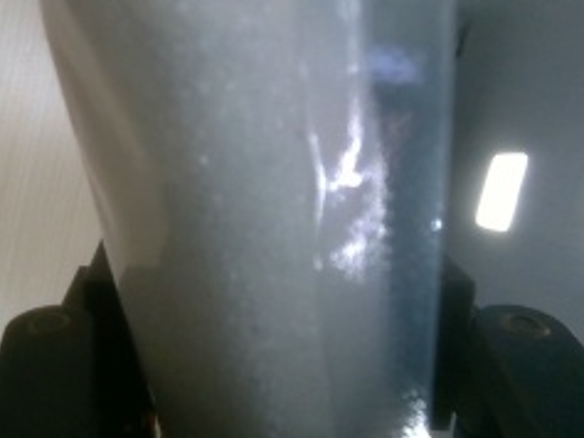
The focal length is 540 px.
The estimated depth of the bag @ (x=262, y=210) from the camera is 0.066 meters.
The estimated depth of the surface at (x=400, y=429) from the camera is 0.079 meters.
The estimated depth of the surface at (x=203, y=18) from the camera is 0.059 meters.
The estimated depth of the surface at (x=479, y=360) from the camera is 0.074 meters.
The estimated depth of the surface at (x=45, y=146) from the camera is 0.335 meters.
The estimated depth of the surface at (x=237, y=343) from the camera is 0.069 meters.
